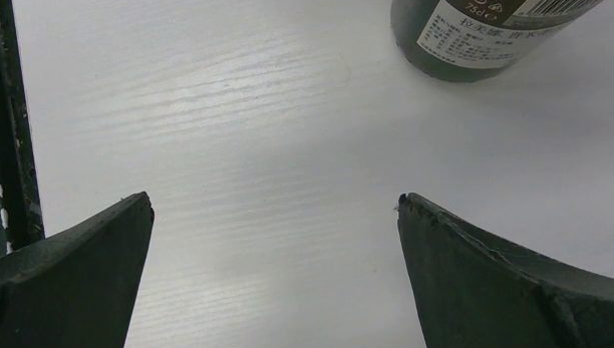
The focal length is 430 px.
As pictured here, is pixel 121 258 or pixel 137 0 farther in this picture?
pixel 137 0

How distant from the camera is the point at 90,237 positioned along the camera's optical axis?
0.099 metres

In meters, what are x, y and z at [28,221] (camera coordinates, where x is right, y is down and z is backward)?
(-0.165, 0.028, -0.247)

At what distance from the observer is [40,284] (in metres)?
0.078

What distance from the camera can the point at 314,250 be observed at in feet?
0.782

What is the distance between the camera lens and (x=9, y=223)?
24.3cm

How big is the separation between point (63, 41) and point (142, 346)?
0.607ft

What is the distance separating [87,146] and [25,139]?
0.042m

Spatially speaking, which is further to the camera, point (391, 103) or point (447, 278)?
point (391, 103)

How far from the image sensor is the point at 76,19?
0.821 feet

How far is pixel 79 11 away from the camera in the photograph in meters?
0.250

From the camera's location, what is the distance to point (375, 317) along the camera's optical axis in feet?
0.772

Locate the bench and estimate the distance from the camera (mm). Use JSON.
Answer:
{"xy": [256, 61], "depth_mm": 245}

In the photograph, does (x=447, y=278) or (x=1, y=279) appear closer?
(x=1, y=279)

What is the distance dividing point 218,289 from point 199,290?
1.1cm

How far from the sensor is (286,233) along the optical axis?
0.239 metres

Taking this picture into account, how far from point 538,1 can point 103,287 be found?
152mm

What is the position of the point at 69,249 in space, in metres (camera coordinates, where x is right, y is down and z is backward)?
(-0.052, 0.016, -0.091)
